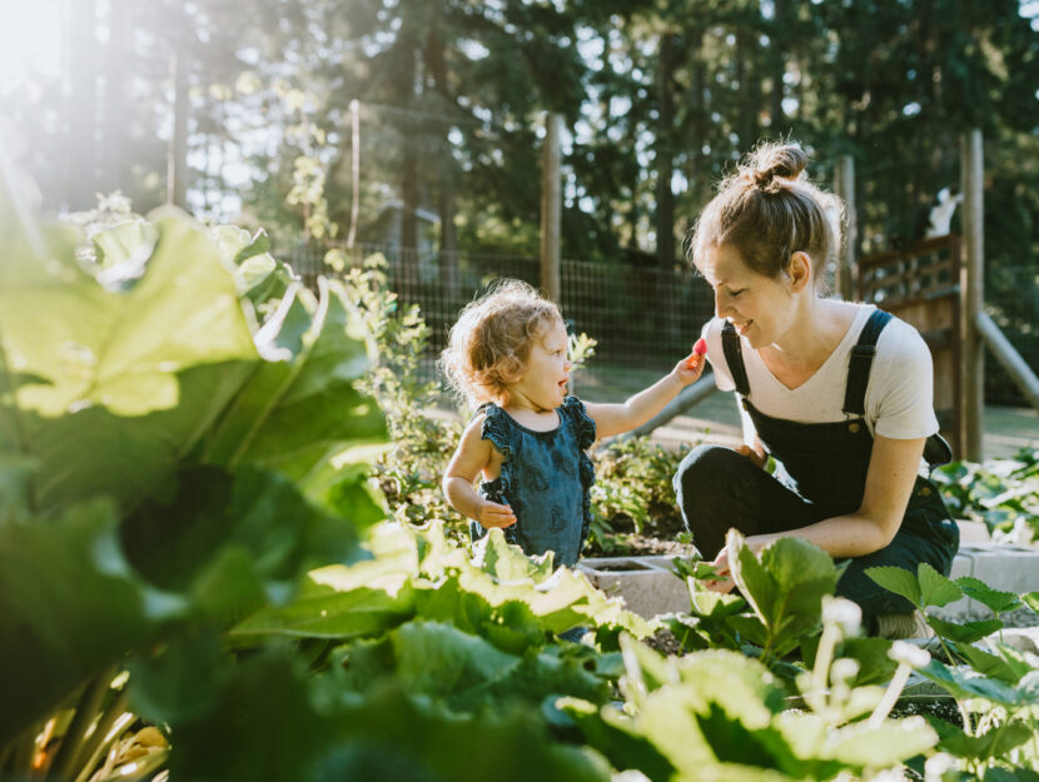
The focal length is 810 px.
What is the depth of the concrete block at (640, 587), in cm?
285.7
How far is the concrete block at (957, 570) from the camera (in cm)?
310.9
